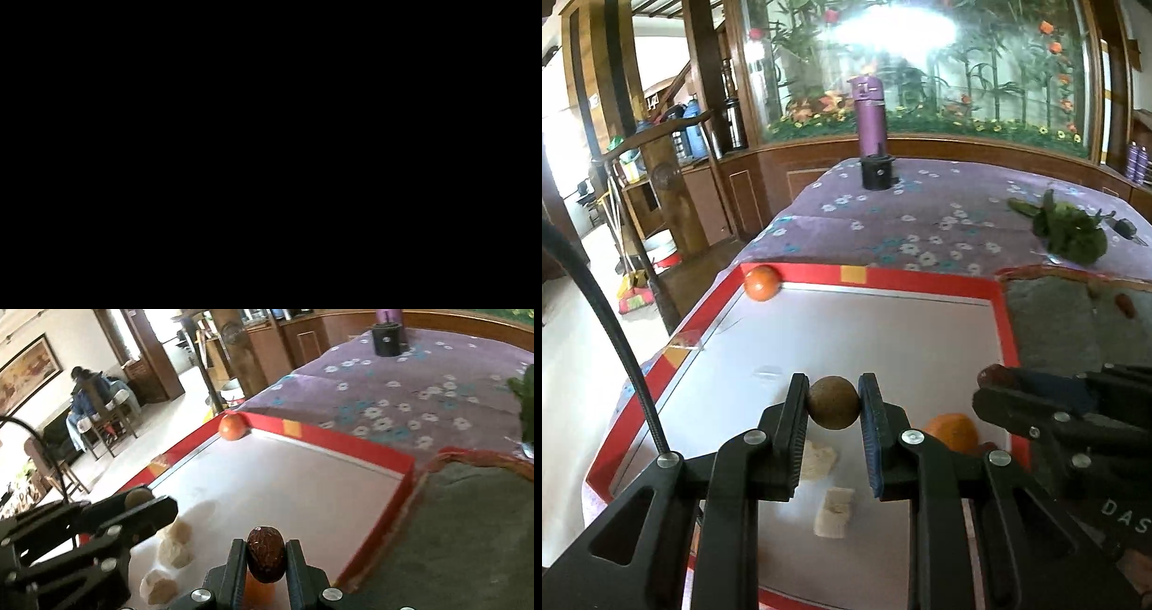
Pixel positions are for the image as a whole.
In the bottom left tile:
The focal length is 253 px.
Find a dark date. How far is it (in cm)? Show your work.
Pixel: (266, 554)
Edges: (264, 525), (268, 584)
Size in pixels = sqrt((268 - 264)^2 + (584 - 525)^2) = 59 px
Actual size: about 2.8 cm
Depth = focal length * actual size / size in pixels = 253 * 2.8 / 59 = 12.0 cm
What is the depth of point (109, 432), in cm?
283.0
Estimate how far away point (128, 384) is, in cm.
380.8
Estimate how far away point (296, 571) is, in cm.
9.2
